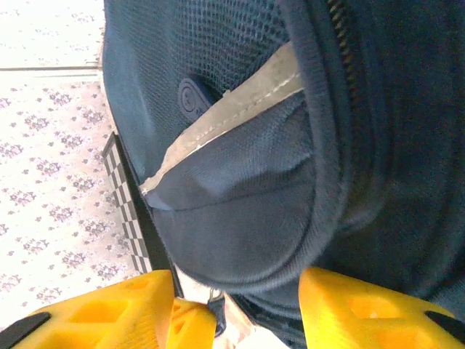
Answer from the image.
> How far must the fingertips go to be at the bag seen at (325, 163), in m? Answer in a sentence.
The bag seen at (325, 163) sits 0.054 meters from the gripper's fingertips.
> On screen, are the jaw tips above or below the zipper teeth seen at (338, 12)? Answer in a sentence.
The jaw tips appear below the zipper teeth seen at (338, 12) in the photo.
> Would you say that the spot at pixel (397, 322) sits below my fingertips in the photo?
Yes.
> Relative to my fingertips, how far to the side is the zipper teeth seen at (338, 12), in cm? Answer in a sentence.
Relative to the jaws, the side-to-side position of the zipper teeth seen at (338, 12) is 2.0 centimeters to the right.
